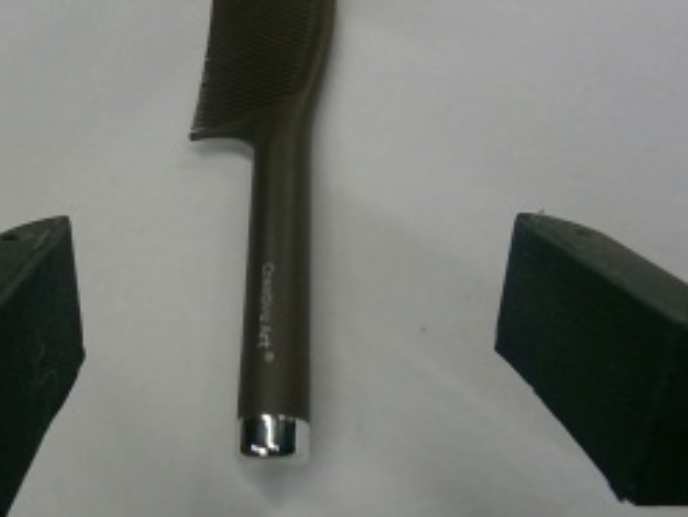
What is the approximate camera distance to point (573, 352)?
3.65 inches

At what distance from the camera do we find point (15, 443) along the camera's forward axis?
72 mm

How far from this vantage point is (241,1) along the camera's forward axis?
23.6cm

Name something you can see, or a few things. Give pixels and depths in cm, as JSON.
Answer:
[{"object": "comb", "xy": [280, 194], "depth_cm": 17.9}]

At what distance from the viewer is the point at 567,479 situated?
0.146m

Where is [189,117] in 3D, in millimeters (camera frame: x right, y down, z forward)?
(-58, -53, 220)

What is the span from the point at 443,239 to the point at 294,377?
61 millimetres

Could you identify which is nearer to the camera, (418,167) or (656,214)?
(656,214)

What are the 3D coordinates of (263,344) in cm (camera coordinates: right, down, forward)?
(-2.1, 2.2, 15.4)

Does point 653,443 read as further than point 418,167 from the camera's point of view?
No

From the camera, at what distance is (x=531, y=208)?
17.7cm

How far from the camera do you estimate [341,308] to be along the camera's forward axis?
17.6 cm

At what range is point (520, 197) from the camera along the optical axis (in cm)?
18.0

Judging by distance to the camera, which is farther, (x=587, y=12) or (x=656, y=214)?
(x=587, y=12)

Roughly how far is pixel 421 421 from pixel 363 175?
7.8 centimetres

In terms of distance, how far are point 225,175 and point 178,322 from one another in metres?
0.054

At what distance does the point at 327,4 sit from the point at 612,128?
0.350 ft

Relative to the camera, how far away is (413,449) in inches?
6.13
